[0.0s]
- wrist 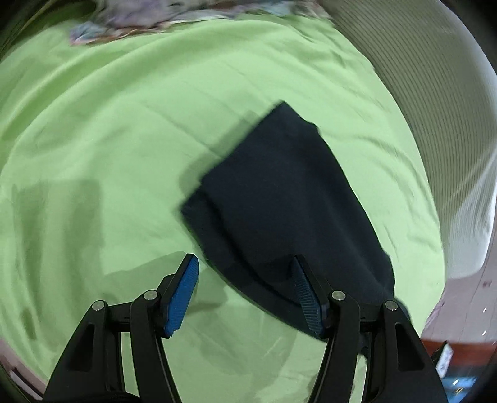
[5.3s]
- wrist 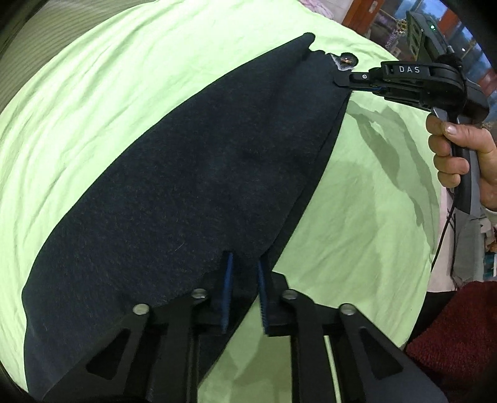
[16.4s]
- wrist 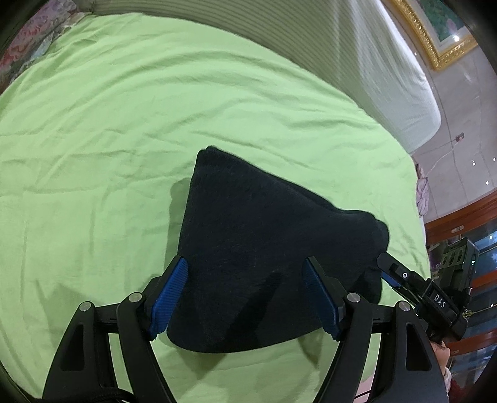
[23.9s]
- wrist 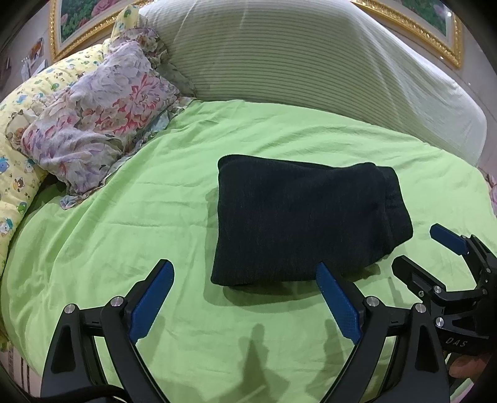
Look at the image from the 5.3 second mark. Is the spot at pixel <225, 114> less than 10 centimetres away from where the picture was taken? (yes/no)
no

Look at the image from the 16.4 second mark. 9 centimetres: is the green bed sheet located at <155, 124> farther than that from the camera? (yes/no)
yes

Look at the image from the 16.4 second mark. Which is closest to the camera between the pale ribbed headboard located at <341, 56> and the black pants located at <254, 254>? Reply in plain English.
Weighing the pale ribbed headboard located at <341, 56> against the black pants located at <254, 254> for camera distance, the nearer is the black pants.

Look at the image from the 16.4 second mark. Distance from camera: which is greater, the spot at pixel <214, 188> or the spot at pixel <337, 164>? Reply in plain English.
Of the spot at pixel <214, 188> and the spot at pixel <337, 164>, the one sitting further away is the spot at pixel <337, 164>.

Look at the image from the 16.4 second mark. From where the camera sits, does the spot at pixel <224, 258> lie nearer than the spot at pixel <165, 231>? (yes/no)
yes

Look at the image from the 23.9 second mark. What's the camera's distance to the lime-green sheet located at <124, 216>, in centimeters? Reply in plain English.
The camera's distance to the lime-green sheet located at <124, 216> comes out to 26.6 centimetres.

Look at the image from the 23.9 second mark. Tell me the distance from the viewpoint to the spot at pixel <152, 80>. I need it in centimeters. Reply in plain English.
The spot at pixel <152, 80> lies at roughly 37.7 centimetres from the camera.

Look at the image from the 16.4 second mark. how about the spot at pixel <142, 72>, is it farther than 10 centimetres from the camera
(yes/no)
yes

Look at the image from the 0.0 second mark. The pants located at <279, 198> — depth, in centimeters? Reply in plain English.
The pants located at <279, 198> have a depth from the camera of 15.2 centimetres.

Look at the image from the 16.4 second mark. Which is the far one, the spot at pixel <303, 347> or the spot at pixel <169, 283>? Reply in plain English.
From the camera's viewpoint, the farther of the spot at pixel <303, 347> and the spot at pixel <169, 283> is the spot at pixel <303, 347>.

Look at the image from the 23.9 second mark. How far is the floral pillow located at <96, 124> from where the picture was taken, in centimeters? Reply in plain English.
By my estimate, the floral pillow located at <96, 124> is 27.9 centimetres from the camera.

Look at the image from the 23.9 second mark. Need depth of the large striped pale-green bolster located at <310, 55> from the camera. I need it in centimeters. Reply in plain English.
From the lens, the large striped pale-green bolster located at <310, 55> is about 33.9 centimetres away.

